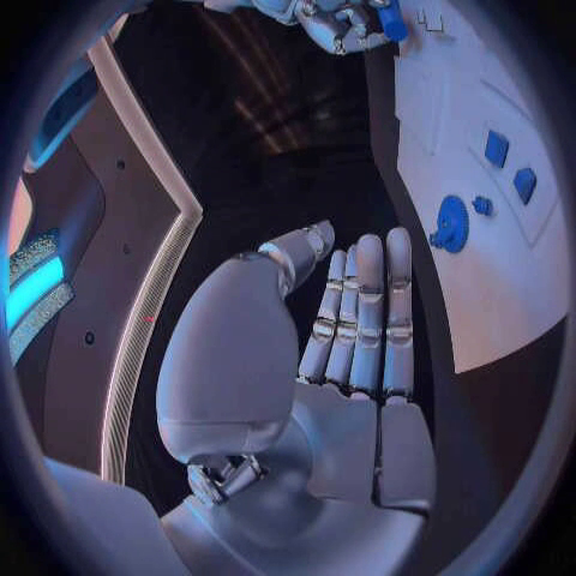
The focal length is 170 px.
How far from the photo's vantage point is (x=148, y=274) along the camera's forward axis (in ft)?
3.753

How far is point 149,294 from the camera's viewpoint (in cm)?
113.9

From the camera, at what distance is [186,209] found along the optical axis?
1.429 m

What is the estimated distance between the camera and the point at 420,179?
21.6cm

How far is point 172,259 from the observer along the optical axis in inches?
51.42

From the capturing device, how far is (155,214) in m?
1.181

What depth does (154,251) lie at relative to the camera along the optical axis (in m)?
1.191

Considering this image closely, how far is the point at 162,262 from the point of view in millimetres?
1236
